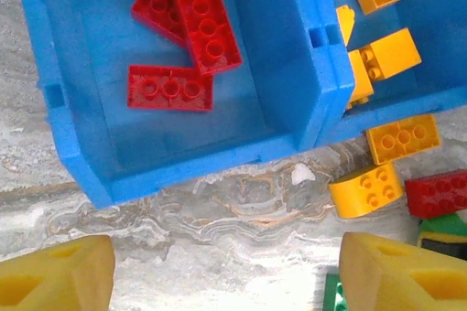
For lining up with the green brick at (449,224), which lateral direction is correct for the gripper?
Right.
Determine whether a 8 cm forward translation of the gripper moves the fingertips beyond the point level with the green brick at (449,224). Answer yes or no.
No.
